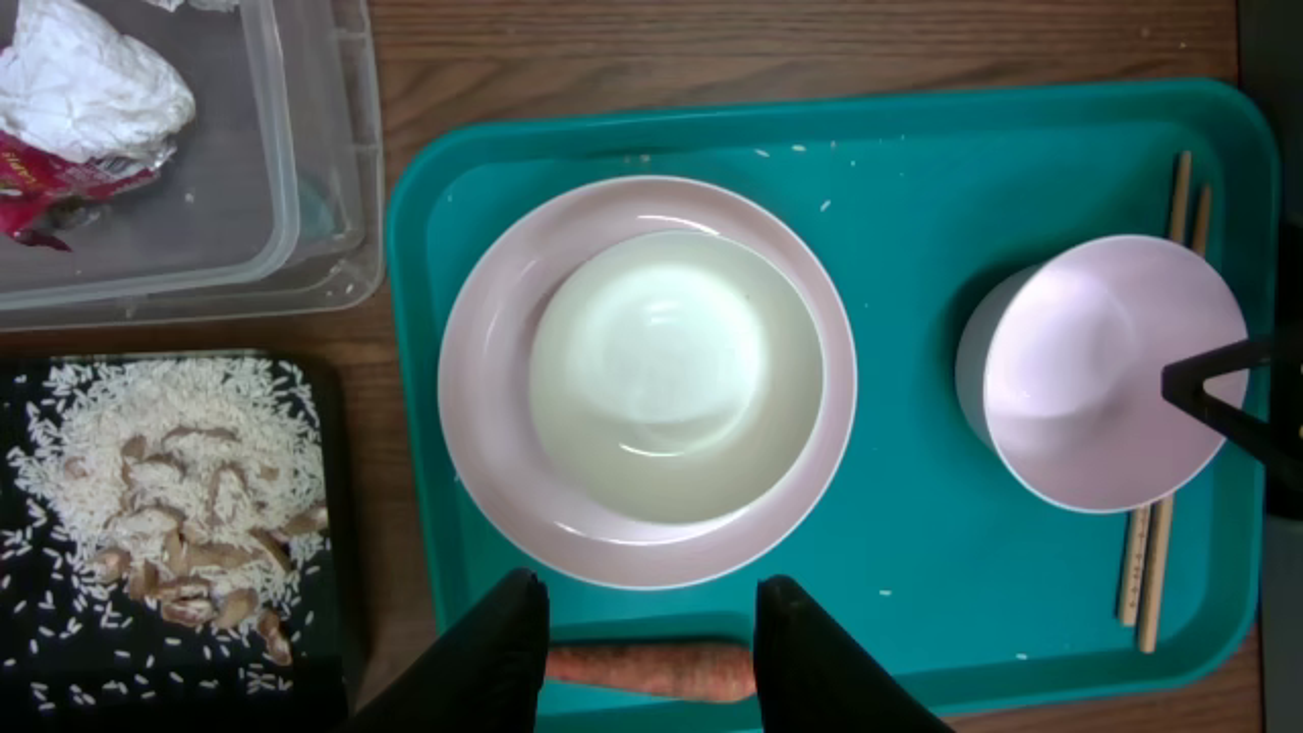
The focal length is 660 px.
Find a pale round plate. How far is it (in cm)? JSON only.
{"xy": [626, 552], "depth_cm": 31.4}
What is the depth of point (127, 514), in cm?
28.8
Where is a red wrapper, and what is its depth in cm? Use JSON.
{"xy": [51, 186], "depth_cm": 25.1}
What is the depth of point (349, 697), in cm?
31.0
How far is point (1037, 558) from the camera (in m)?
0.341
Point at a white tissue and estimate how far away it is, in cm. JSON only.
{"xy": [96, 100], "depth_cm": 25.2}
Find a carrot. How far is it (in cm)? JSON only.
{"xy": [695, 670], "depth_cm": 31.4}
